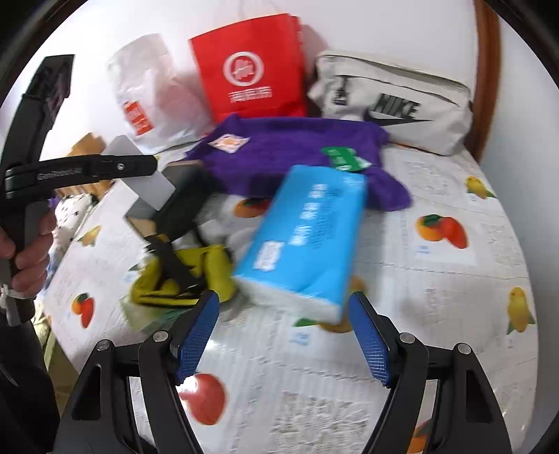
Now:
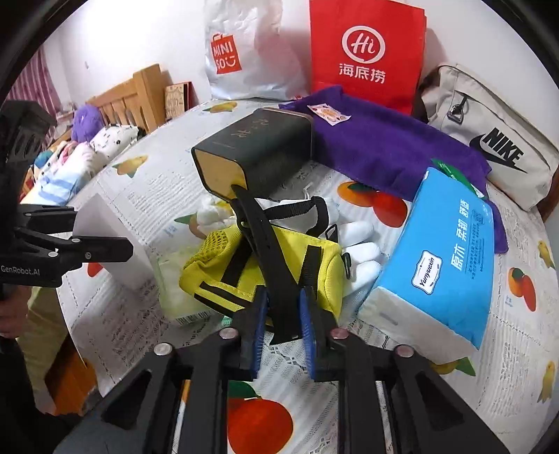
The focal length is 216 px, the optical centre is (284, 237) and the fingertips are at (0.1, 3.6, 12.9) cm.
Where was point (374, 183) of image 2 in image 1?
[258, 194]
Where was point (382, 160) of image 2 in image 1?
[262, 173]
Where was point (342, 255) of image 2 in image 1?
[228, 258]
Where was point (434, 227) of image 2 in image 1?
[280, 219]
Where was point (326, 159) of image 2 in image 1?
[221, 188]
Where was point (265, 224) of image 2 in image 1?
[169, 253]
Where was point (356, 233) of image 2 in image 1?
[238, 240]
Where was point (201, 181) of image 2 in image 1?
[140, 236]
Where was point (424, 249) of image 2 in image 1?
[266, 239]
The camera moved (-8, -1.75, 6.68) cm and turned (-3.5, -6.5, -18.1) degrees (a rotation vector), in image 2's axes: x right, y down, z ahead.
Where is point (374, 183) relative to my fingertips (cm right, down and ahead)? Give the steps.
Same point in image 1: (258, 194)
Lens distortion: too large to triangulate
Depth by eye ~ 22.7 cm
Right of the camera ~ 10.3 cm
Down from the camera ~ -6.2 cm
Offset = (right, down, depth) - fingertips = (10.3, -6.2, 22.7) - (0.1, 3.6, 12.9) = (10.2, -9.8, 9.8) cm
Would closing now pinch that exact spot? no
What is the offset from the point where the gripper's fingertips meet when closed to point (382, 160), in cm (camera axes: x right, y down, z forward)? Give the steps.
Same point in image 1: (262, 173)
Lens distortion: too large to triangulate
Depth by eye ~ 20.8 cm
Right of the camera ~ 10.7 cm
Down from the camera ~ -8.4 cm
Offset = (right, down, depth) - fingertips = (10.7, -8.4, 20.8) - (0.1, 3.6, 12.9) = (10.6, -12.0, 7.9) cm
Would closing now pinch that exact spot? no
